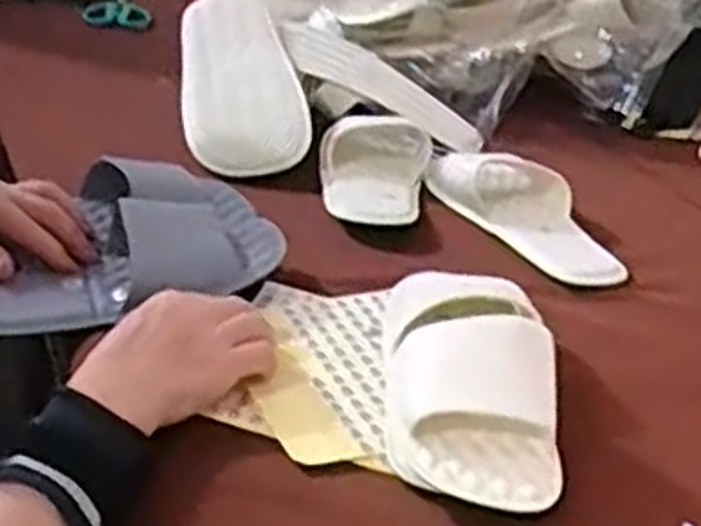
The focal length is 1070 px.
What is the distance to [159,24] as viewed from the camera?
1.266m

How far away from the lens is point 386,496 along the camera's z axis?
2.021ft

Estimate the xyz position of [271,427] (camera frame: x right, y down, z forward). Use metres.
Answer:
(-0.048, 0.099, 0.650)

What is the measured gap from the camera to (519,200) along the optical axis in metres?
0.938

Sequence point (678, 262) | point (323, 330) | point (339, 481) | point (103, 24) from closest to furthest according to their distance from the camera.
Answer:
point (339, 481), point (323, 330), point (678, 262), point (103, 24)

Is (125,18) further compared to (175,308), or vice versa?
(125,18)

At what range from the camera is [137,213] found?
2.494ft

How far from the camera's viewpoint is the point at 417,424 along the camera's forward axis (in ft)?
2.050

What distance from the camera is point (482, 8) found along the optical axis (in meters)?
1.121

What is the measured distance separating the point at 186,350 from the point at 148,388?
3.3cm

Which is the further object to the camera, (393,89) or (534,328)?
(393,89)

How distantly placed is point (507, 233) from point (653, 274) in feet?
0.398

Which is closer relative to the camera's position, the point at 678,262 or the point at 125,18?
the point at 678,262

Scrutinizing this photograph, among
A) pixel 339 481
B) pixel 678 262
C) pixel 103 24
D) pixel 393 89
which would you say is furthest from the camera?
pixel 103 24

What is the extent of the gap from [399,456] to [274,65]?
46.6 cm

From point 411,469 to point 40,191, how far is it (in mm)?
372

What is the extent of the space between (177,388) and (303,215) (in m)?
0.281

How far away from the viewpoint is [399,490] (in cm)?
62.1

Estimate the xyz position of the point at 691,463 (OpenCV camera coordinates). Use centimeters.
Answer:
(20.8, 12.2, 66.7)

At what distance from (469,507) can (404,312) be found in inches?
7.09

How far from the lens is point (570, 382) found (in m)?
0.702

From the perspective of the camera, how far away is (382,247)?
2.869 feet

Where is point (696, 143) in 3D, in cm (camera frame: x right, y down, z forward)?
(36.4, -12.6, 113.2)
